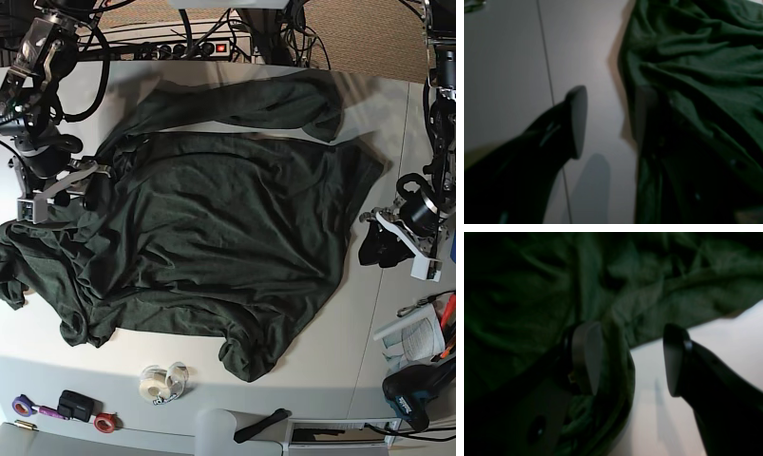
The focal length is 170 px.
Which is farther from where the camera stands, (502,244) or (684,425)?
(502,244)

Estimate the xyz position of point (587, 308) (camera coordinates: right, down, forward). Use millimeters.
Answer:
(-27, -36, 179)

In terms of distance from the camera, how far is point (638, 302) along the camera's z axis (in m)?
0.169

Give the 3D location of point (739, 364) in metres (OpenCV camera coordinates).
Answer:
(0.122, 0.019, 0.153)

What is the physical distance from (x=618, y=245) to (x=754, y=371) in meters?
0.186

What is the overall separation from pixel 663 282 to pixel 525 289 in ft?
0.488

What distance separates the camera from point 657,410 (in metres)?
0.160

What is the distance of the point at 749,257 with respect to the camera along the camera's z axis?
160 mm

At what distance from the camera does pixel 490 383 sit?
7.54 inches

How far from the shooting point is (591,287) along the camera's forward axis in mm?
181

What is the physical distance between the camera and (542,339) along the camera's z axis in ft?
0.612

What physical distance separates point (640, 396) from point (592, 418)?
49mm

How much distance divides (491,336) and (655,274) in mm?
187

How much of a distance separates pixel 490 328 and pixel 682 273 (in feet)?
0.703

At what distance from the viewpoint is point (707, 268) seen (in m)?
0.163

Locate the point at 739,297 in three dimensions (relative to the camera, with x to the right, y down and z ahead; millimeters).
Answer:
(128, -48, 160)

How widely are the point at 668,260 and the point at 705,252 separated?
0.125ft

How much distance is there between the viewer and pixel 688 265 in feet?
0.562

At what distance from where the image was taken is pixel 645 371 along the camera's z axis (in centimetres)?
16.8
